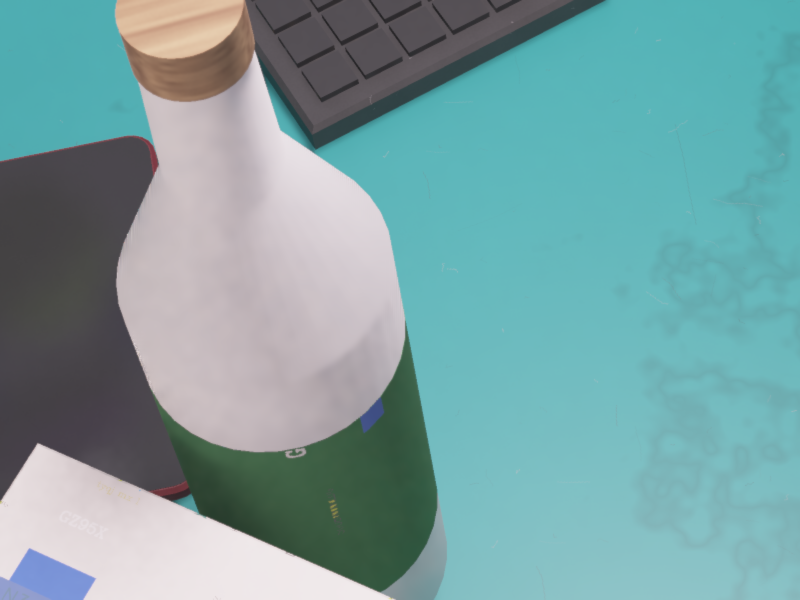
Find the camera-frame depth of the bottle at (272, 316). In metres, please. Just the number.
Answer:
0.609
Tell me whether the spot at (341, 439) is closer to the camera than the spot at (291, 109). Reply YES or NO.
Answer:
YES
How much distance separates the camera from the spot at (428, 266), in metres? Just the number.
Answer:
0.856
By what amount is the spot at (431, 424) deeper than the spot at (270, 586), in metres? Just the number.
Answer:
0.187
